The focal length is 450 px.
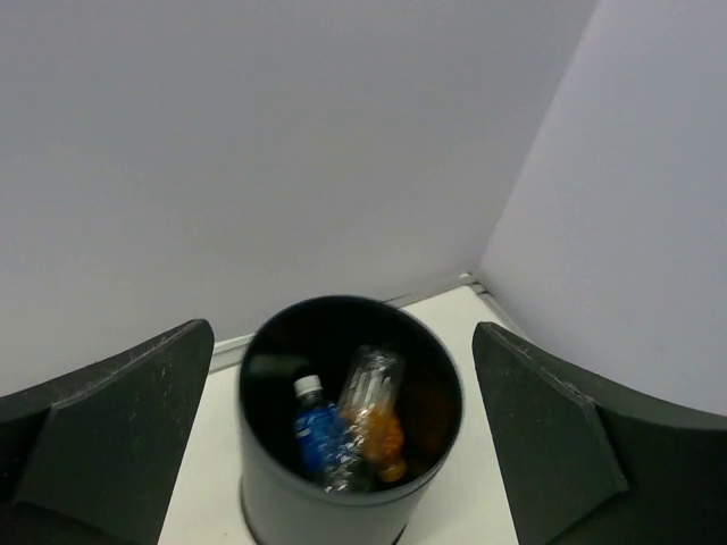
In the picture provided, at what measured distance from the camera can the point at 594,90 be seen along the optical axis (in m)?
0.662

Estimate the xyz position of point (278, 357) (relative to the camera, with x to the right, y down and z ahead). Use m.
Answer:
(-0.093, 0.090, 0.516)

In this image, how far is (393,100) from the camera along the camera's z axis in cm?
56.9

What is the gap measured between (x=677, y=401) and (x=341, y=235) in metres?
0.573

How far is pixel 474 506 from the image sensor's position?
61.0cm

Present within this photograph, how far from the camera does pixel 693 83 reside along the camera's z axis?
55.5cm

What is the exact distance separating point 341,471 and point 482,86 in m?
0.545

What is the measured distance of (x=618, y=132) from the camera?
25.47 inches

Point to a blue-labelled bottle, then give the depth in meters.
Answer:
(316, 435), 0.528 meters

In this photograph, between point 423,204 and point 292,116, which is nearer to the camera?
point 292,116

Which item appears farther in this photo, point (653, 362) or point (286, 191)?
point (653, 362)

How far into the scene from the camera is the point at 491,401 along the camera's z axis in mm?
133

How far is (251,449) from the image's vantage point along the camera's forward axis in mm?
384

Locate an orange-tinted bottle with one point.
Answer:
(381, 417)

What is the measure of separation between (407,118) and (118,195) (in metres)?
0.371

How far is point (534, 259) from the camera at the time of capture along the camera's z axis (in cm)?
83.6

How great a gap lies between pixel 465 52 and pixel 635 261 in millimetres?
404

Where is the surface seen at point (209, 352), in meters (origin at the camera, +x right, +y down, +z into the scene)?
(-0.049, 0.024, 0.147)

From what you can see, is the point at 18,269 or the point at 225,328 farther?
the point at 225,328

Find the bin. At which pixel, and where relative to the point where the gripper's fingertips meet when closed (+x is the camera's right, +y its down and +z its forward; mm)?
(258, 483), offset (-90, 176, 268)
